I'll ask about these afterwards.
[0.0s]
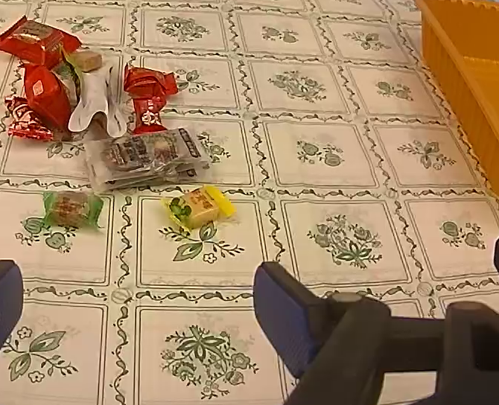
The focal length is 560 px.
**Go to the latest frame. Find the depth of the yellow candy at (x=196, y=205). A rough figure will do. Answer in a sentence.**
From where the picture was taken, the yellow candy at (x=196, y=205) is about 0.37 m away.

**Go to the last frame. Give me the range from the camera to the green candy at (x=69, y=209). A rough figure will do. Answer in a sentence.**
The photo places the green candy at (x=69, y=209) at a depth of 0.34 m.

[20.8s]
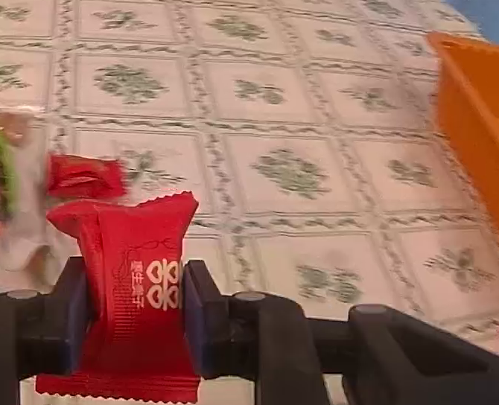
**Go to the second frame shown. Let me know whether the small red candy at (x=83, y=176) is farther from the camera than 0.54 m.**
no

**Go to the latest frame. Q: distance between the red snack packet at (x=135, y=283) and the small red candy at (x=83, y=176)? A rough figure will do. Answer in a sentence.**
Taking depth into account, the red snack packet at (x=135, y=283) and the small red candy at (x=83, y=176) are 0.18 m apart.

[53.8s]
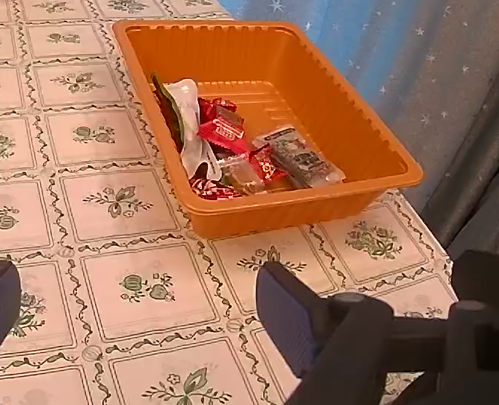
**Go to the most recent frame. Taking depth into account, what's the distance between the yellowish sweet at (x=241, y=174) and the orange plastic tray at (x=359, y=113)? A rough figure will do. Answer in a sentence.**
The estimated distance from the orange plastic tray at (x=359, y=113) to the yellowish sweet at (x=241, y=174) is 0.13 m.

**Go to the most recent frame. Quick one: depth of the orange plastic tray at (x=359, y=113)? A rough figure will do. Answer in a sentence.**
By my estimate, the orange plastic tray at (x=359, y=113) is 0.51 m from the camera.

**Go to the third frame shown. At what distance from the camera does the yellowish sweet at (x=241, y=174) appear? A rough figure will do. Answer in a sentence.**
The depth at the yellowish sweet at (x=241, y=174) is 0.47 m.

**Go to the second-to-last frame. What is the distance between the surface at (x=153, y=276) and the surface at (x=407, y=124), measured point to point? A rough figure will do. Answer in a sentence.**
Measured point to point, the surface at (x=153, y=276) and the surface at (x=407, y=124) are 0.36 m apart.

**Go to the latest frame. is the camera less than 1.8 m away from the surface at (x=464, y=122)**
yes

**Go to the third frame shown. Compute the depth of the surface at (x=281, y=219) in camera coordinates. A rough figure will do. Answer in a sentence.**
From the lens, the surface at (x=281, y=219) is about 0.44 m away.

